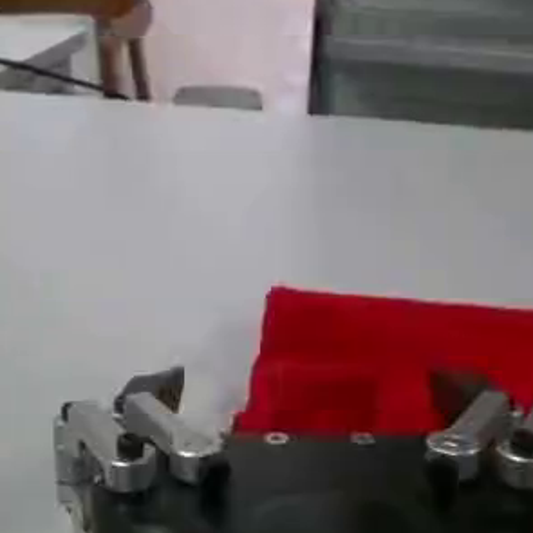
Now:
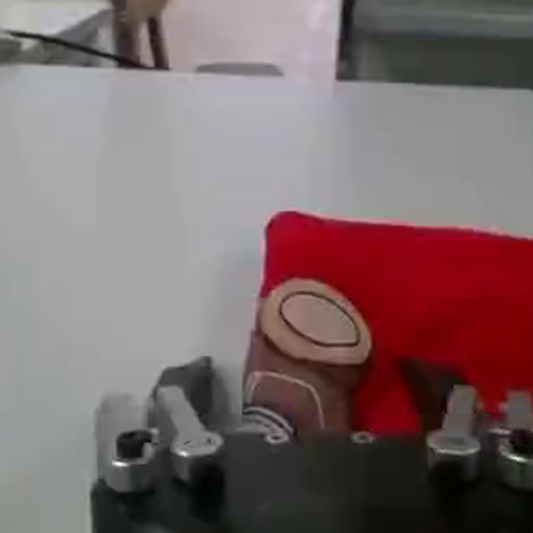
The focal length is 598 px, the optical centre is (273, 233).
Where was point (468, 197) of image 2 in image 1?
[387, 229]
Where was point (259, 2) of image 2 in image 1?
[240, 28]
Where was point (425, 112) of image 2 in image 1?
[365, 146]
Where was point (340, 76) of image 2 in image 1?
[314, 106]
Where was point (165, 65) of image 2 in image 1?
[145, 87]
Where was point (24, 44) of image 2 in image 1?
out of view
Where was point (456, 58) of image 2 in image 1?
[429, 87]
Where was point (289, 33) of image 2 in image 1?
[269, 58]
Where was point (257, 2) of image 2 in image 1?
[238, 28]
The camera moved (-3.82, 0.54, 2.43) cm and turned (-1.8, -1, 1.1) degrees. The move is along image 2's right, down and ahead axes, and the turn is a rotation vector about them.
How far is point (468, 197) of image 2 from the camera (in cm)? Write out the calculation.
In image 1: (387, 229)
Lens distortion: small
Corrected for the turn = (387, 229) rotated by (1.8, 1, -1.1) degrees = (398, 208)
Shift in x = 398 - 468 = -70 px
Pixels from centre = 398 - 273 = 125 px
Depth = (focal length × move right - pixels from centre × move ahead) / shift = (598 × (-3.82) - 125 × 2.43) / (-70) = (-2284.36 - 303.75) / (-70) = -2588.11 / (-70) = 37.0 cm
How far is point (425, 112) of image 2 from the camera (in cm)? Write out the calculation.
In image 1: (365, 146)
Lens distortion: small
Corrected for the turn = (365, 146) rotated by (1.8, 1, -1.1) degrees = (374, 125)
Shift in x = 374 - 425 = -51 px
Pixels from centre = 374 - 273 = 101 px
Depth = (focal length × move right - pixels from centre × move ahead) / shift = (598 × (-3.82) - 101 × 2.43) / (-51) = (-2284.36 - 245.43) / (-51) = -2529.79 / (-51) = 49.6 cm
